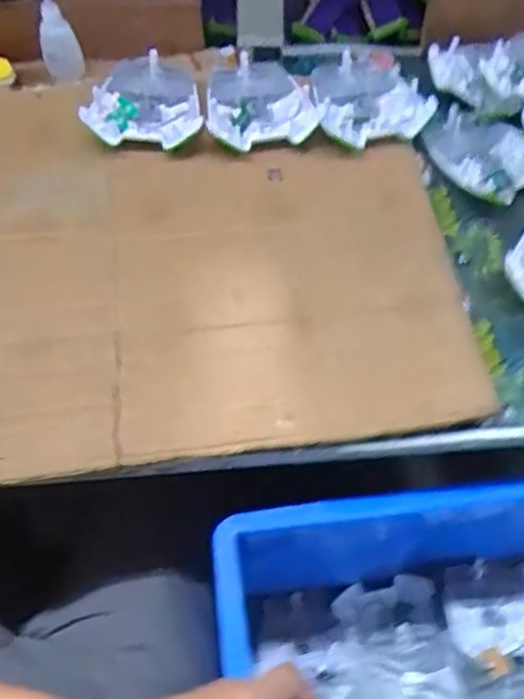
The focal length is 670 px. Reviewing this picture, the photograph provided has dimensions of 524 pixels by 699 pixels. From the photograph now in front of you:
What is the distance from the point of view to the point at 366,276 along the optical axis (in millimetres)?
541

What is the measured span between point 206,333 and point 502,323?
0.747 ft

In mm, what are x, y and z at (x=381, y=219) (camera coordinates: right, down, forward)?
(101, -108, 574)

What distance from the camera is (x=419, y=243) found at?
56.1cm

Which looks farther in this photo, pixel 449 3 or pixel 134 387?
pixel 449 3

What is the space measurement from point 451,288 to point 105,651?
15.40 inches

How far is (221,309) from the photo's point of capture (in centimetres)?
51.9

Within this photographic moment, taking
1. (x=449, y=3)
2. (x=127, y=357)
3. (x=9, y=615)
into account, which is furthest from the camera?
(x=449, y=3)

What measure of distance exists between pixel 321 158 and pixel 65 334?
270mm

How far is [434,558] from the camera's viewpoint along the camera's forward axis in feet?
2.154

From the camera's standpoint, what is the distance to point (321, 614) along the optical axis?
0.659 metres

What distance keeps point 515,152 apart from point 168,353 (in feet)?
1.200

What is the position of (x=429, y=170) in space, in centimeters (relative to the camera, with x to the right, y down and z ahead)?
(15.0, -15.7, 61.2)

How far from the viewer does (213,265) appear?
1.775ft

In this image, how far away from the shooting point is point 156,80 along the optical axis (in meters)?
0.629

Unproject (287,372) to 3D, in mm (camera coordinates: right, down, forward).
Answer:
(19, 18, 496)

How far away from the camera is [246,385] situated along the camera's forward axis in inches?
19.47

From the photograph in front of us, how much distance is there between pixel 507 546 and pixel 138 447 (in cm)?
38.7

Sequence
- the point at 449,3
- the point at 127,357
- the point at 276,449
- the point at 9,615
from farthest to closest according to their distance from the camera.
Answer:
1. the point at 449,3
2. the point at 9,615
3. the point at 127,357
4. the point at 276,449

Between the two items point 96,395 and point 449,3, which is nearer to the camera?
point 96,395

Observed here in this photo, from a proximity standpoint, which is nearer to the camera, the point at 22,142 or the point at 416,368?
the point at 416,368

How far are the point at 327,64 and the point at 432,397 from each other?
1.169 feet

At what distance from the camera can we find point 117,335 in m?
0.518
